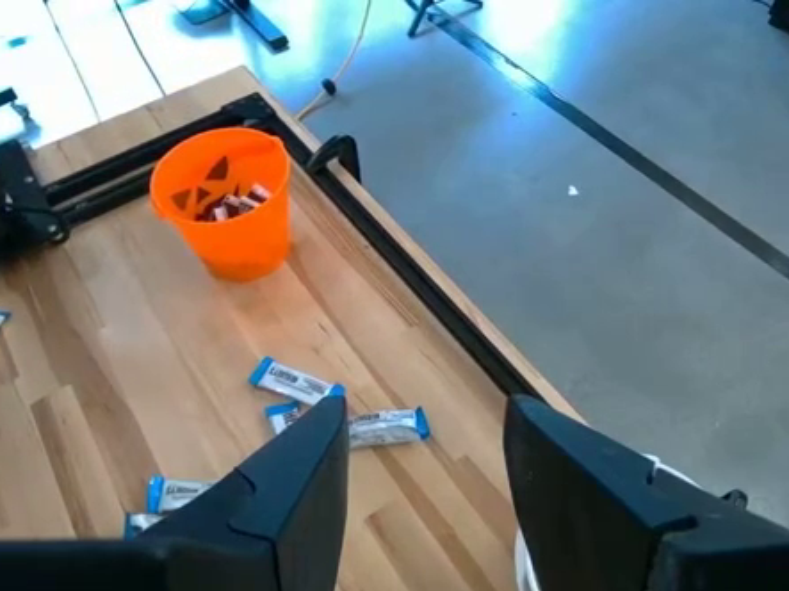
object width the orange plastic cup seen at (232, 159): 0.14 m.
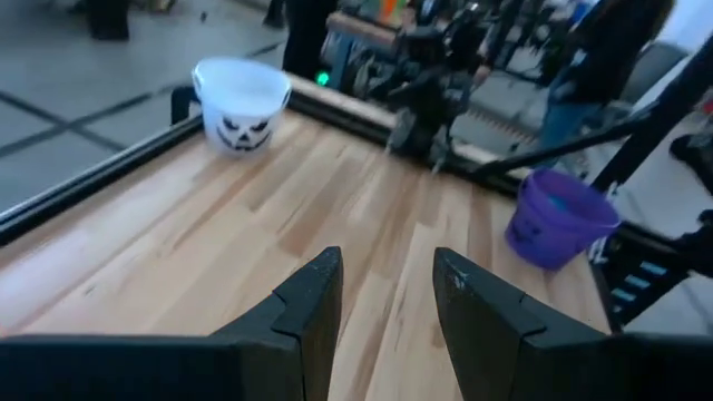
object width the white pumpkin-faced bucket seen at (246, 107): 0.13 m.
